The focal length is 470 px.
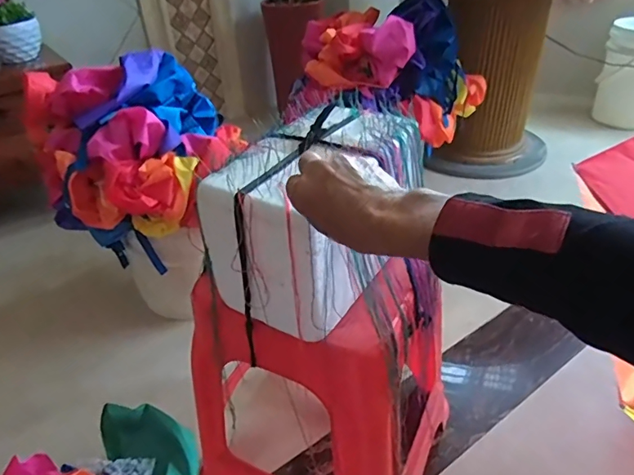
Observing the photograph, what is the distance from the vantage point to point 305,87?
1364mm

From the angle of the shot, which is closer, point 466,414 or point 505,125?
point 466,414

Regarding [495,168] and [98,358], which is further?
[495,168]

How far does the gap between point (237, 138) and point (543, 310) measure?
1.01 m

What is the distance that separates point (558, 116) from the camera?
1.98m

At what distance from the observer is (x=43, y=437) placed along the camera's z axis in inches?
36.65

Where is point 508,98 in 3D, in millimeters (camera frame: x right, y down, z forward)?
(688, -500, 1688)

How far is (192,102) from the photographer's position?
1.04m

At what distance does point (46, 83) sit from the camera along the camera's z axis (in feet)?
3.24

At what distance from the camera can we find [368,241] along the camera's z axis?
0.35 m

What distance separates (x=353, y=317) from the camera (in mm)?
566

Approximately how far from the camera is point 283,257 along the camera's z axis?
0.51 metres

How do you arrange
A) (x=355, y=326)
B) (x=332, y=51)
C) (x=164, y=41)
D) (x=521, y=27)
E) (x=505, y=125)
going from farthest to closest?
(x=164, y=41)
(x=505, y=125)
(x=521, y=27)
(x=332, y=51)
(x=355, y=326)

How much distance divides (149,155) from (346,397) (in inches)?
23.75

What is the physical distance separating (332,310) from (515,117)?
1.48 meters

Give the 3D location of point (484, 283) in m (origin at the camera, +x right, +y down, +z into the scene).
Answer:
(0.103, 0.028, 0.288)

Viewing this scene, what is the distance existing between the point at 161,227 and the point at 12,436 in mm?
495

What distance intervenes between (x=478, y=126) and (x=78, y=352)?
139.8 centimetres

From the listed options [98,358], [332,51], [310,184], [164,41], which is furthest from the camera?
[164,41]

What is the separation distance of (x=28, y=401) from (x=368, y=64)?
3.607ft

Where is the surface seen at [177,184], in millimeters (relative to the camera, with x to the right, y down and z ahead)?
(-285, -109, 960)

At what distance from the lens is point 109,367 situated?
106.7cm

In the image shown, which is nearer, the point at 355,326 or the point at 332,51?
the point at 355,326
